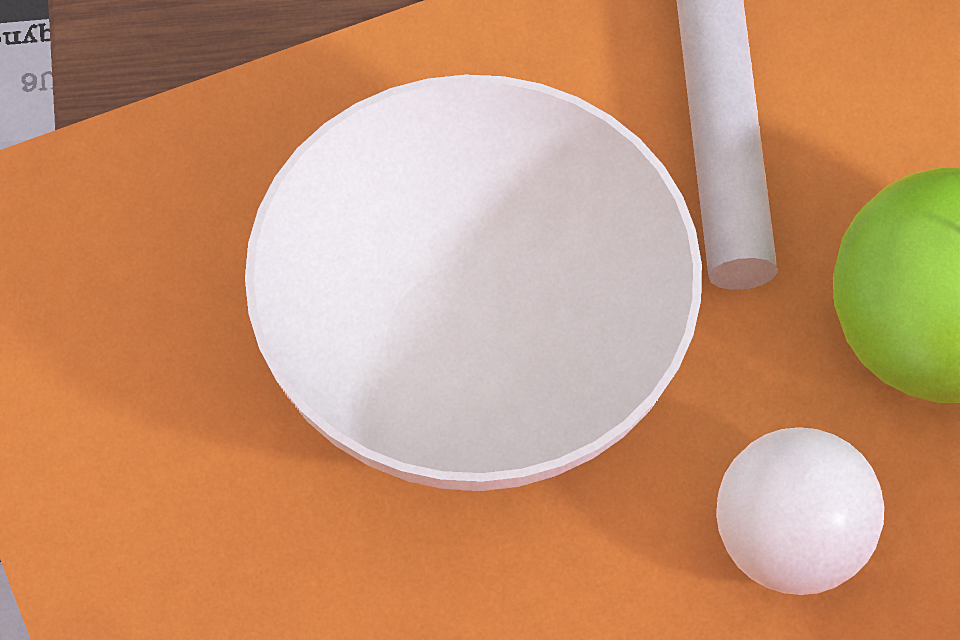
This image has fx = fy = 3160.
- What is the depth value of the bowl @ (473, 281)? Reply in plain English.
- The distance between the camera and the bowl @ (473, 281) comes out to 114 cm.
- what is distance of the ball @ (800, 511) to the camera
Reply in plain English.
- The ball @ (800, 511) lies at roughly 105 cm from the camera.
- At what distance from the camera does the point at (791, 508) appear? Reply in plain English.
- The point at (791, 508) lies at roughly 105 cm from the camera.
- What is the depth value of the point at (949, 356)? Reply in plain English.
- The point at (949, 356) lies at roughly 107 cm from the camera.
